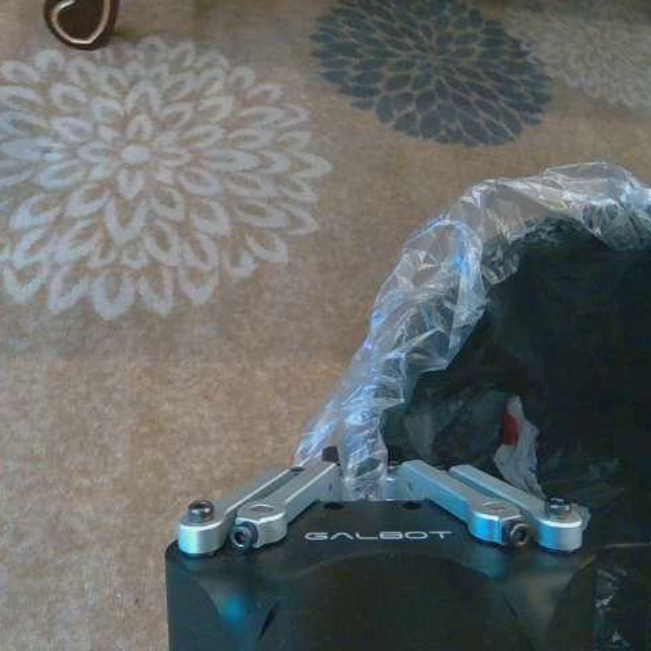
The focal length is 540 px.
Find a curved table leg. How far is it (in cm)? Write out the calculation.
Position in the image: (82, 23)
Endpoints: (48, 24), (113, 24)
Apparent size = 113 - 48 = 65 px
True size ≈ 8.0 cm
Depth = focal length × true size / apparent size = 540 × 8.0 / 65 = 66.5 cm
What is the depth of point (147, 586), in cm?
41.0
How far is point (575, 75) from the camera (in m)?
0.86
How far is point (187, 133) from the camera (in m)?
0.65
